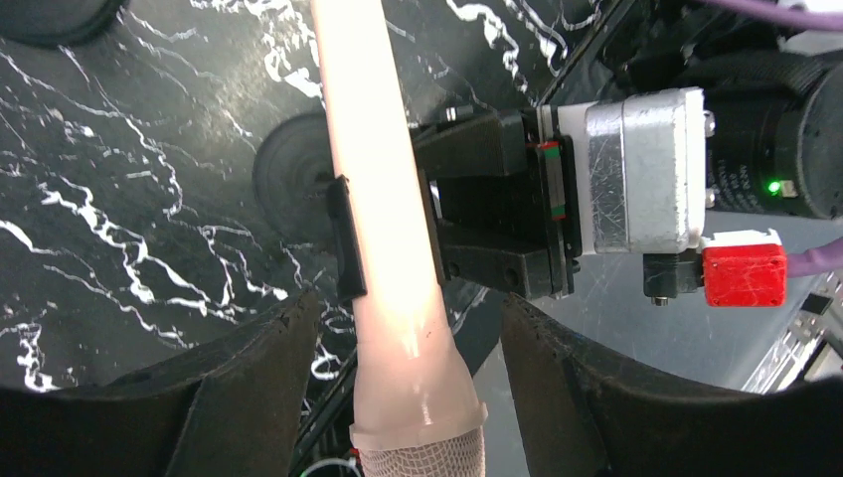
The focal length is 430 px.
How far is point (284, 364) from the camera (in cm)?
10.8
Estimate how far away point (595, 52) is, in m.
0.43
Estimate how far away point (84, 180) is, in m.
0.33
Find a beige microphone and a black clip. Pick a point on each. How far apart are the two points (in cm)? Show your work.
Beige microphone: at (420, 409), depth ≈ 13.3 cm
Black clip: at (349, 263), depth ≈ 15.1 cm
Difference in the image plane ≈ 5.1 cm
Depth difference = 15.1 − 13.3 = 1.8 cm
Total distance = √(difference in the image plane² + depth difference²) = √(5.1² + 1.8²) = 5.4 cm
